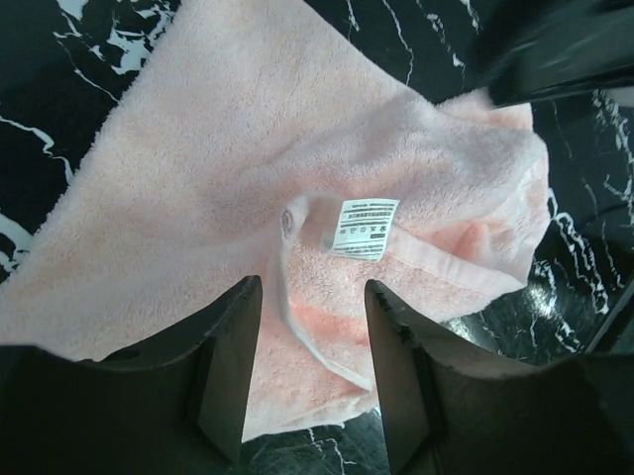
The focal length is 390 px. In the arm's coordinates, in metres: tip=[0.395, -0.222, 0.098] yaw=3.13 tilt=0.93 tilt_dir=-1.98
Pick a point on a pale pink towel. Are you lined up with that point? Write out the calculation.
Pale pink towel: at (254, 121)
Where the gripper would land if lowered straight down: (283, 280)
Gap right in the picture ≈ 0.000 m
Gap up in the picture ≈ 0.083 m
Picture right, in the arm's axes = (cos(yaw), sin(yaw)) = (cos(3.13), sin(3.13)) = (-1.000, 0.012)
Picture up, in the arm's axes = (-sin(yaw), cos(yaw)) = (-0.012, -1.000)
Move = gap right × picture right + gap up × picture up = 0.000 × (-1.000, 0.012) + 0.083 × (-0.012, -1.000) = (-0.001, -0.083) m
New position = tip + move = (0.395, -0.222) + (-0.001, -0.083) = (0.394, -0.305) m
Distance to move = √((-0.001)² + (-0.083)²) = 0.083 m
Lined up (within 0.02 m)? 0.083 ≥ 0.02, so no
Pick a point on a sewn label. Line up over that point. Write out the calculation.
Sewn label: at (364, 225)
Where the gripper would land if lowered straight down: (283, 280)
Gap right in the picture ≈ 0.026 m
Gap up in the picture ≈ 0.026 m
Picture right, in the arm's axes = (cos(yaw), sin(yaw)) = (cos(3.13), sin(3.13)) = (-1.000, 0.012)
Picture up, in the arm's axes = (-sin(yaw), cos(yaw)) = (-0.012, -1.000)
Move = gap right × picture right + gap up × picture up = 0.026 × (-1.000, 0.012) + 0.026 × (-0.012, -1.000) = (-0.026, -0.026) m
New position = tip + move = (0.395, -0.222) + (-0.026, -0.026) = (0.369, -0.248) m
Distance to move = √((-0.026)² + (-0.026)²) = 0.037 m
Lined up to begin with (within 0.02 m)? 0.037 ≥ 0.02, so no
